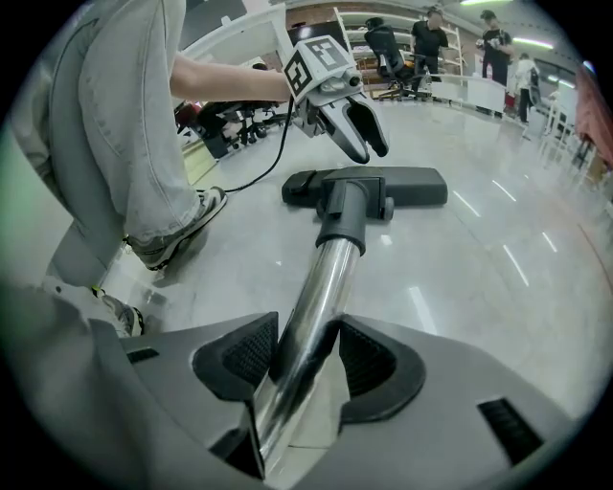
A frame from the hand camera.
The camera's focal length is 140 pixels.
distance camera to pixel 328,239: 0.113 metres.
pixel 402,247 distance to camera: 0.144 metres.
pixel 271,254 distance from lens: 0.194 metres.
spatial distance pixel 304,113 to pixel 380,220: 0.199 metres.
